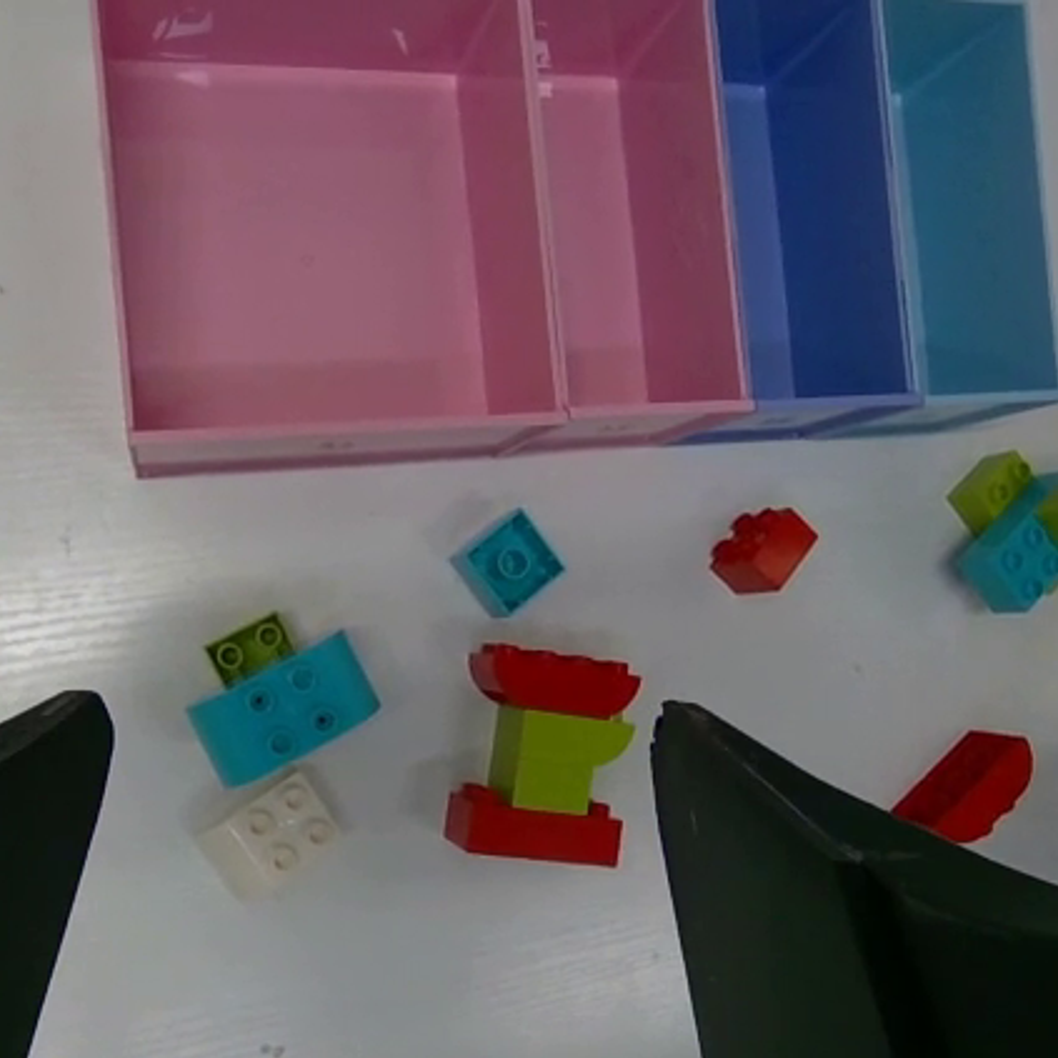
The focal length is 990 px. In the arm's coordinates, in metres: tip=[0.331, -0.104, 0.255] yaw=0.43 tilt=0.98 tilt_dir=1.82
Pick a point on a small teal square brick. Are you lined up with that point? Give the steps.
Small teal square brick: at (511, 561)
Spot straight below the gripper: (248, 700)
Gap right in the picture ≈ 0.110 m
Gap up in the picture ≈ 0.056 m
Picture right, in the arm's axes = (cos(yaw), sin(yaw)) = (cos(0.43), sin(0.43)) = (0.909, 0.417)
Picture up, in the arm's axes = (-sin(yaw), cos(yaw)) = (-0.417, 0.909)
Move = gap right × picture right + gap up × picture up = 0.110 × (0.909, 0.417) + 0.056 × (-0.417, 0.909) = (0.077, 0.097) m
New position = tip + move = (0.331, -0.104) + (0.077, 0.097) = (0.408, -0.007) m
Distance to move = √(0.077² + 0.097²) = 0.124 m
Lined up (within 0.02 m)? 0.124 ≥ 0.02, so no
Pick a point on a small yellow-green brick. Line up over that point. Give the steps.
Small yellow-green brick: at (999, 476)
Spot straight below the gripper: (248, 700)
Gap right in the picture ≈ 0.348 m
Gap up in the picture ≈ 0.103 m
Picture right, in the arm's axes = (cos(yaw), sin(yaw)) = (cos(0.43), sin(0.43)) = (0.909, 0.417)
Picture up, in the arm's axes = (-sin(yaw), cos(yaw)) = (-0.417, 0.909)
Move = gap right × picture right + gap up × picture up = 0.348 × (0.909, 0.417) + 0.103 × (-0.417, 0.909) = (0.273, 0.239) m
New position = tip + move = (0.331, -0.104) + (0.273, 0.239) = (0.604, 0.135) m
Distance to move = √(0.273² + 0.239²) = 0.363 m
Lined up to begin with (within 0.02 m)? 0.363 ≥ 0.02, so no
